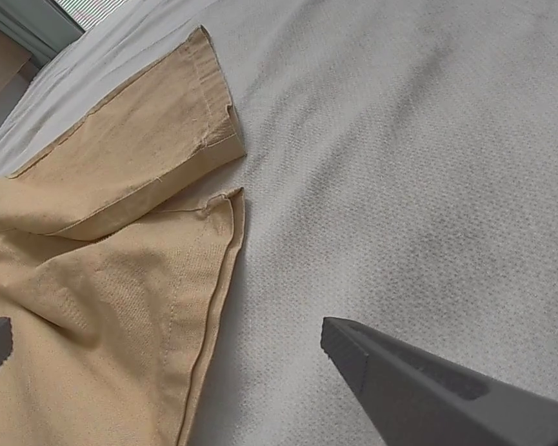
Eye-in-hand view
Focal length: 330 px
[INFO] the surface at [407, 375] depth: 0.072 meters
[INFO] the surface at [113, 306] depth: 0.171 meters
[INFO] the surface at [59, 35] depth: 0.987 meters
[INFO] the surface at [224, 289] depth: 0.154 meters
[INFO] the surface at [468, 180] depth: 0.133 meters
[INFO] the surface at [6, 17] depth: 0.847 meters
